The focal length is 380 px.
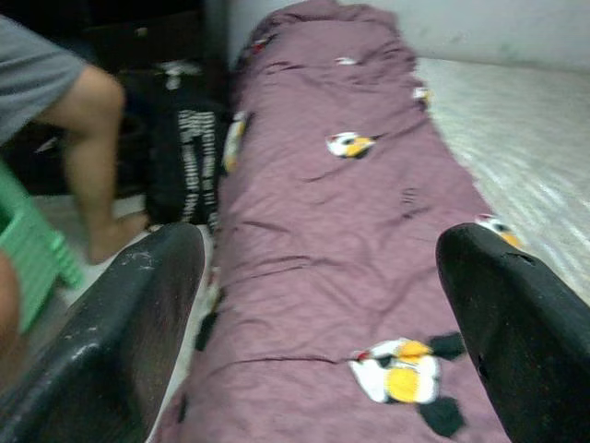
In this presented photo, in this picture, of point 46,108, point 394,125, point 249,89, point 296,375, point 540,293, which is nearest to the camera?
point 540,293

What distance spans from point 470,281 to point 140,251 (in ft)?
0.24

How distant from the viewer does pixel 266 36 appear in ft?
3.78

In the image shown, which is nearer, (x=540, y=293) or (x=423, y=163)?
(x=540, y=293)

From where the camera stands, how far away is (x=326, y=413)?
36.0 centimetres

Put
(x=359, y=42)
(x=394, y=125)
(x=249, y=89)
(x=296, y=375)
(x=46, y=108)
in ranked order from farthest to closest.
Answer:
(x=359, y=42) → (x=249, y=89) → (x=394, y=125) → (x=46, y=108) → (x=296, y=375)

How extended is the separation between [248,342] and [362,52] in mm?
947

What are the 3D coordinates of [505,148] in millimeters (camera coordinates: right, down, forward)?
(485, -166, 860)

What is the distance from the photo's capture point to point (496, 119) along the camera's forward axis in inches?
38.32

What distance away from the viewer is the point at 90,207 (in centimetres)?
87.6

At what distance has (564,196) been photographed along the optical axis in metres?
0.73

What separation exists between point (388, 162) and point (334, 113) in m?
0.21

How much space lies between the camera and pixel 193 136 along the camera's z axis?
1.05 m

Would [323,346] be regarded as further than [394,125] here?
No

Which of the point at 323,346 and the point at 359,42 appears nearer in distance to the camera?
the point at 323,346

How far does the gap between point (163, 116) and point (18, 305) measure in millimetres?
711

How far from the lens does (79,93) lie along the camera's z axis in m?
0.72

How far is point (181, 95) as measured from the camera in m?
1.04

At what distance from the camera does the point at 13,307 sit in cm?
43.6

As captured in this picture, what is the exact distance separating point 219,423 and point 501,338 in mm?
362

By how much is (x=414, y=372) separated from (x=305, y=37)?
3.191 ft

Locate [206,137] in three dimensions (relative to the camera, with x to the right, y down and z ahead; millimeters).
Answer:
(-256, -233, 1051)

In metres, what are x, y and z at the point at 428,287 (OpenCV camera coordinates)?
(0.176, 0.090, 0.497)
